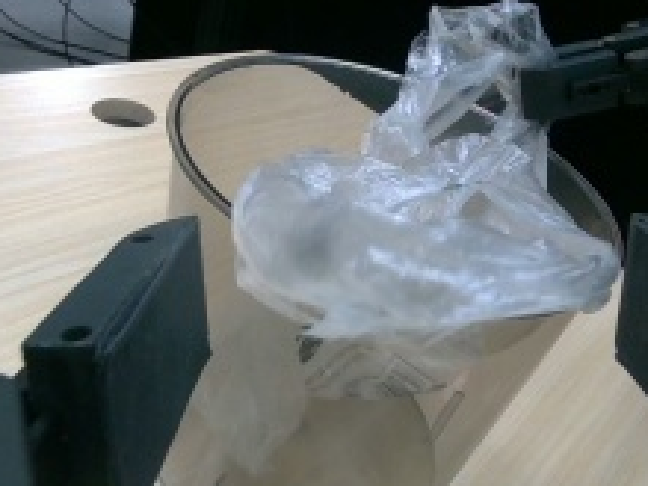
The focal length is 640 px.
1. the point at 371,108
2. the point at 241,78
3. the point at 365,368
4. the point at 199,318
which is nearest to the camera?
the point at 199,318

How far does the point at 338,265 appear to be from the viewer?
0.542 feet

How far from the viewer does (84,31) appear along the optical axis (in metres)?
2.122

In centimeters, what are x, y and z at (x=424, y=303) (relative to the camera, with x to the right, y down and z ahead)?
(2.6, 1.5, 16.3)

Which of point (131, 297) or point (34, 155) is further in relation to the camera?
point (34, 155)

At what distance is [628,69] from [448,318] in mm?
160

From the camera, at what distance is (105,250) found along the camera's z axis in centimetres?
38.8

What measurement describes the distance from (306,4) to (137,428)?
1373 millimetres

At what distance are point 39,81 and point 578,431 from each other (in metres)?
0.477

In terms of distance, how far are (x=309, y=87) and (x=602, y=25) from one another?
34.12 inches

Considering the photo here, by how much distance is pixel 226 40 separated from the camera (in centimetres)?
149.9

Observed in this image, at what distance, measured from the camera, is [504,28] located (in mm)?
261

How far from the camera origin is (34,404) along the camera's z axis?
0.232 feet

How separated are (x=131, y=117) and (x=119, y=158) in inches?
2.72

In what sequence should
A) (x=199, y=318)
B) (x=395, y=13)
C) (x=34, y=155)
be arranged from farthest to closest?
(x=395, y=13)
(x=34, y=155)
(x=199, y=318)

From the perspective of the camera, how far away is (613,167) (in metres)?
0.994

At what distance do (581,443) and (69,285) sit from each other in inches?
11.77

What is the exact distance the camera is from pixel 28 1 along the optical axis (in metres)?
2.148

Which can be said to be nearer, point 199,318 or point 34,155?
point 199,318

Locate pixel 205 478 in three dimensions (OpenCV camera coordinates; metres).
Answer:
(-0.043, 0.087, 0.246)

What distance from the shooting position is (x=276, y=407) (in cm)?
20.3

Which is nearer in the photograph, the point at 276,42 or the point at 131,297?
the point at 131,297

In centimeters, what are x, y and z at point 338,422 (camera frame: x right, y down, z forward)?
(0.5, 5.5, 20.0)
